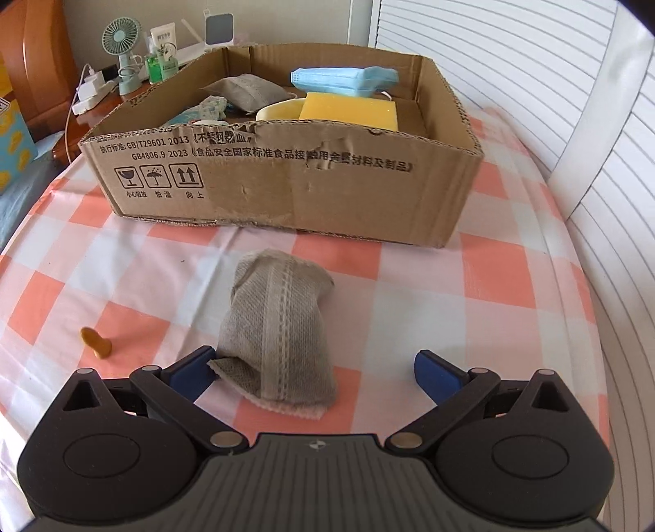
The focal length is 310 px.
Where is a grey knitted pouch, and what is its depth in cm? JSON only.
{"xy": [278, 327], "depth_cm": 13.4}
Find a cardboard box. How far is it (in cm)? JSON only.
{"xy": [287, 188], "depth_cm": 16.6}
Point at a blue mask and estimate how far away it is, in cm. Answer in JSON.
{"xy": [344, 80], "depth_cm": 21.4}
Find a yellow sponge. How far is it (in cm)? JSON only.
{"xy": [348, 111], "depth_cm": 19.7}
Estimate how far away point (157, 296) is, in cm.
17.1
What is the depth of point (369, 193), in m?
0.159
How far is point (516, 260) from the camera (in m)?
0.189
